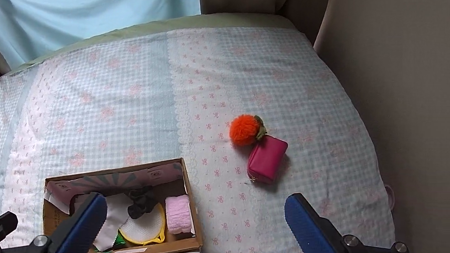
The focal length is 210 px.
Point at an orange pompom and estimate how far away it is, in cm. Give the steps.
Location: (244, 130)
Edges: (229, 137), (263, 122)
Span in the image = sqrt((263 - 229)**2 + (137 - 122)**2) = 37 px
Actual span ~ 8.5 cm
Depth = focal length * actual span / span in the image = 210 * 8.5 / 37 = 48.2 cm
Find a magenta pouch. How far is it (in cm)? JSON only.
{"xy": [266, 159], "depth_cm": 43.6}
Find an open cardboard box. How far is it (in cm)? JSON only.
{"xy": [186, 189], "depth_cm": 36.1}
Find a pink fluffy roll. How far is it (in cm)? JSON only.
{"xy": [179, 215], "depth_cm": 38.5}
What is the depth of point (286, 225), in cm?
39.6
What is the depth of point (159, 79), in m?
0.615
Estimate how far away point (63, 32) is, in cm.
91.4
